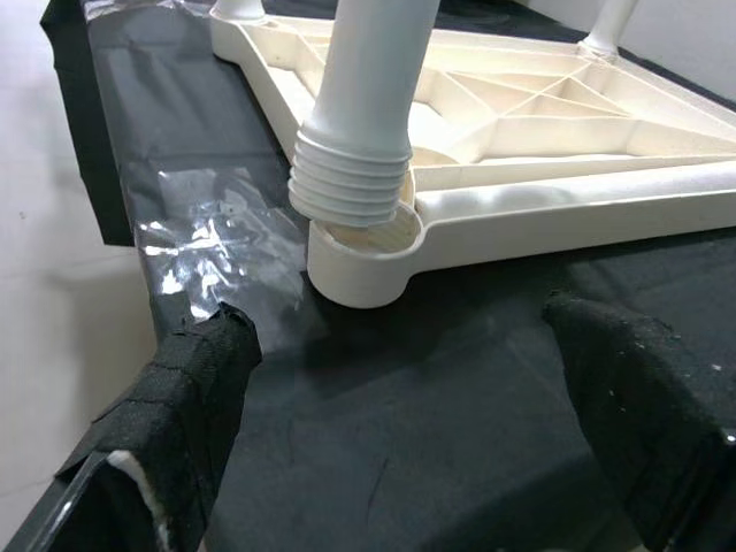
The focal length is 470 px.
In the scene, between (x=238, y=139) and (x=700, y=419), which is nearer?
(x=700, y=419)

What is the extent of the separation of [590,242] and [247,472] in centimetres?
25.8

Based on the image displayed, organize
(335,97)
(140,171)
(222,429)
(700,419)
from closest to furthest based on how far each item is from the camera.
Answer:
(700,419) → (222,429) → (335,97) → (140,171)

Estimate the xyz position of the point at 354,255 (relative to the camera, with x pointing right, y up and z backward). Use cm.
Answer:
(-0.8, 0.9, -21.8)

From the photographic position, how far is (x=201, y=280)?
0.239 meters

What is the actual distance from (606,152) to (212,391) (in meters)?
0.444

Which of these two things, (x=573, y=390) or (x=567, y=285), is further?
(x=567, y=285)

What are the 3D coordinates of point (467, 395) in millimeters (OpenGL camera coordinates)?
(45, -57, -222)

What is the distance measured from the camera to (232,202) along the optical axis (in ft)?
0.945

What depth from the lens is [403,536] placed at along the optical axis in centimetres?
17.1

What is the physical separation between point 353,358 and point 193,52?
37.7cm

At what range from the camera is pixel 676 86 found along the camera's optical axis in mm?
513

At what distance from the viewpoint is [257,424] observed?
0.623 ft

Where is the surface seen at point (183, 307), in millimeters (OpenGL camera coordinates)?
(-91, -15, -224)

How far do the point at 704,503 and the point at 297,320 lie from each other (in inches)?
7.46

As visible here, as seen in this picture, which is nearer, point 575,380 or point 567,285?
point 575,380

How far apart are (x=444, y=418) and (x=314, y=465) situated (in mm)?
63

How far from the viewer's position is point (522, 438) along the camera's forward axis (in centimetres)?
21.0

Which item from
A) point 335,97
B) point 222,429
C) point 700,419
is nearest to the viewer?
point 700,419

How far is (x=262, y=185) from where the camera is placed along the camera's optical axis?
1.007ft

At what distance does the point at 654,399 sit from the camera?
70 mm

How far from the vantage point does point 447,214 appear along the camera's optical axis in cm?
24.6

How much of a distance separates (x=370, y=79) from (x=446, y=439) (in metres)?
0.152
